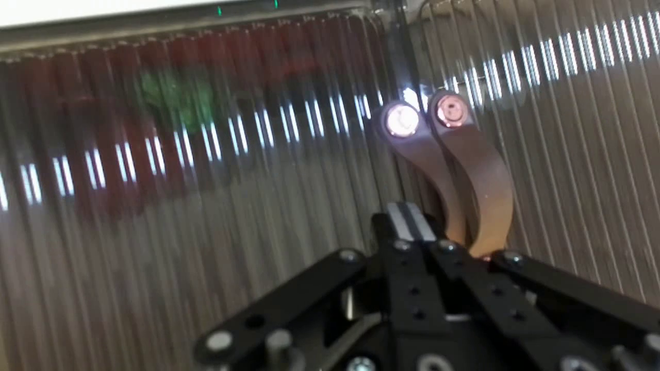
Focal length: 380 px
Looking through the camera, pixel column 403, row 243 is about 12.8 cm away.
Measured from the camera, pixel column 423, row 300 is 9.4 cm away.
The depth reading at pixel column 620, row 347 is 9.7 cm.
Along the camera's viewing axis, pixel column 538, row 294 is 11.1 cm out.
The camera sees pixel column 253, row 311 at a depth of 9.7 cm.
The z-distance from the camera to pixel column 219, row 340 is 8.8 cm.
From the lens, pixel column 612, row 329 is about 9.7 cm away.
